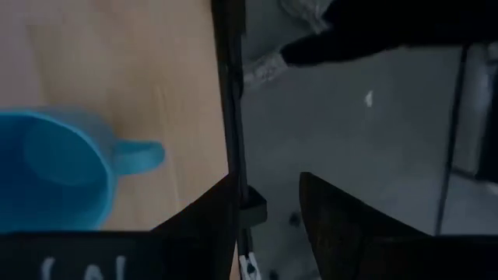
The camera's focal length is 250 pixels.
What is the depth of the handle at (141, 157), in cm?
16.3
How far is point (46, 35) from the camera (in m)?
0.20
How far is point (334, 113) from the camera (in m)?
1.34
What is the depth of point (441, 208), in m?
1.88
